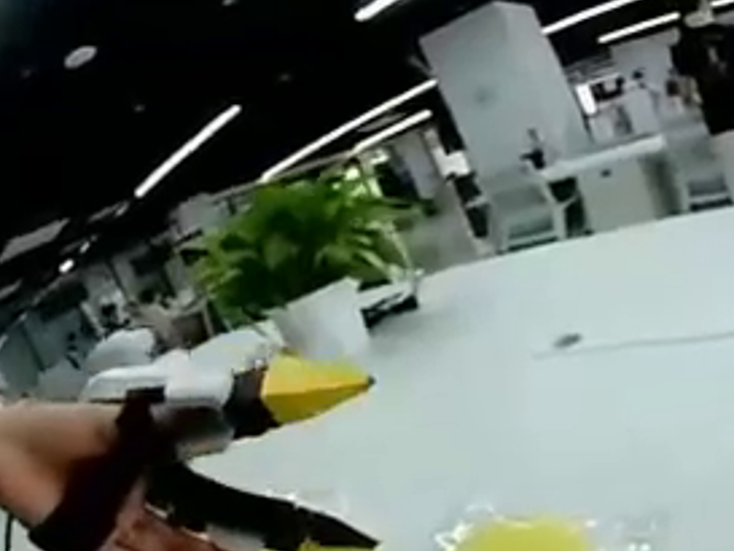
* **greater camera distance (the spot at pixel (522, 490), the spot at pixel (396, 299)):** The spot at pixel (396, 299).
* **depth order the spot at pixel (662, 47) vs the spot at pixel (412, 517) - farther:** The spot at pixel (662, 47).
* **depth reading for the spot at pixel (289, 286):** 90.2 centimeters.
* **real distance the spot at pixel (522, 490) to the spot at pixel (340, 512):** 16.2 centimeters.
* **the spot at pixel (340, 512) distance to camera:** 44.9 centimeters.
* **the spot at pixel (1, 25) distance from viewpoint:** 258.6 centimeters.
